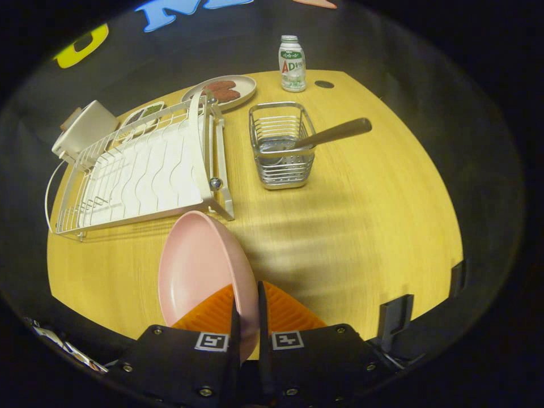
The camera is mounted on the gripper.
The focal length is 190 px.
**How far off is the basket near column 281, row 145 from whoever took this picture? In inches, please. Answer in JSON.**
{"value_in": 11.0}

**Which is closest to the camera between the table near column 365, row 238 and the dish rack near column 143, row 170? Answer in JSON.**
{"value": "table"}

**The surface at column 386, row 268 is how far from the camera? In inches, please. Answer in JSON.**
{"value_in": 7.8}

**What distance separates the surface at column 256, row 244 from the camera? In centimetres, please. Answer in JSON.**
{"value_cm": 23.2}

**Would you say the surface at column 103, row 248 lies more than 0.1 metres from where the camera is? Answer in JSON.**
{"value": true}

